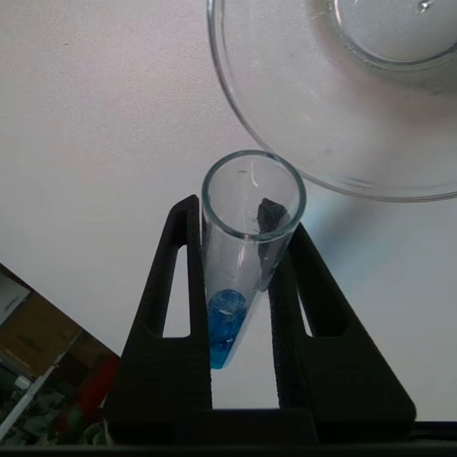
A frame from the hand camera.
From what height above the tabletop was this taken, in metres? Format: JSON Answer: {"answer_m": 0.142}
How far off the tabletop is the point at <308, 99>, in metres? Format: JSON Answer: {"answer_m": 0.018}
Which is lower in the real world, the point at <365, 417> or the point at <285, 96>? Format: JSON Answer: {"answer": "point at <285, 96>"}
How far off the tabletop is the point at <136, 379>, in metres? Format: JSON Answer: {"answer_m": 0.120}
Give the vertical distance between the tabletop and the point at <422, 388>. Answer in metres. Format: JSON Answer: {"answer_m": 0.000}
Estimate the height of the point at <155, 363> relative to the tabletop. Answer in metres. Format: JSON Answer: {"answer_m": 0.116}
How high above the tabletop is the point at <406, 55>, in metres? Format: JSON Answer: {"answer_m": 0.000}
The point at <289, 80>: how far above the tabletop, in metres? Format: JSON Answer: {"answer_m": 0.020}
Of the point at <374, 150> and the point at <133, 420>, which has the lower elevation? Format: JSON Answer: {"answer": "point at <374, 150>"}
